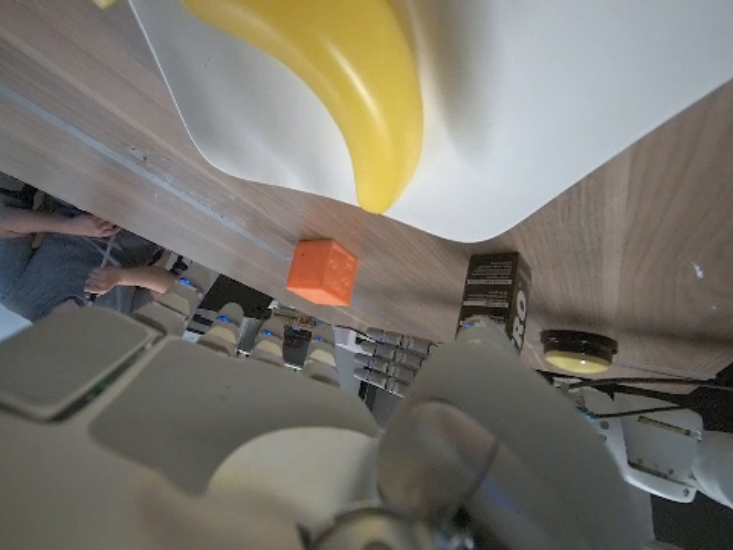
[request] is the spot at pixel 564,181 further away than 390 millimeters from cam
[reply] no
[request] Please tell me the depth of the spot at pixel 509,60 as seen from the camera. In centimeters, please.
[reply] 13.0 centimeters
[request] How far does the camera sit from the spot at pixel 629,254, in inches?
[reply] 10.6 inches
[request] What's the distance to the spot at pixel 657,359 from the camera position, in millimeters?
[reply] 514 millimeters
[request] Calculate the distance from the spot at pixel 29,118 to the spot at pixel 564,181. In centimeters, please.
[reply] 39.6 centimeters
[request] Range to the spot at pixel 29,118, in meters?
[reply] 0.258 meters
